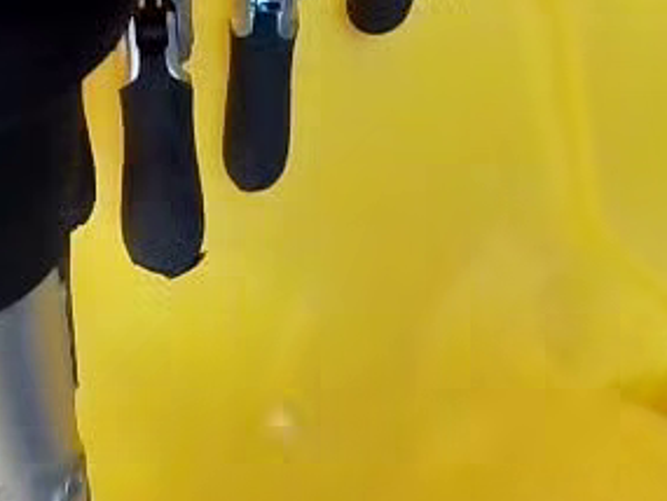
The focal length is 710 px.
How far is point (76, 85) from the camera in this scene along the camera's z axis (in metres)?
0.057

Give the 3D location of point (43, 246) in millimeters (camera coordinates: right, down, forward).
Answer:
(-27, 0, 65)

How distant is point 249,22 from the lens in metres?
0.139

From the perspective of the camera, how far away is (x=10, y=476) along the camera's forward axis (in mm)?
74

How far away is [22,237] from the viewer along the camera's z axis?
2.41 inches

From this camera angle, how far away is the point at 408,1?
155 mm

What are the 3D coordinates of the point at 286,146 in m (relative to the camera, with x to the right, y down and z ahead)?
(-0.010, -0.023, 0.157)

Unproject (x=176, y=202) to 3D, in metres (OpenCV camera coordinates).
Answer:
(-0.030, -0.009, 0.139)

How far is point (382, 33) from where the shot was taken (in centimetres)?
16.8

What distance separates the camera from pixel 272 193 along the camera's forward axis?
165 millimetres

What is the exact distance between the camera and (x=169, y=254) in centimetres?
14.2

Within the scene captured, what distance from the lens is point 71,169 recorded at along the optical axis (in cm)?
6.6
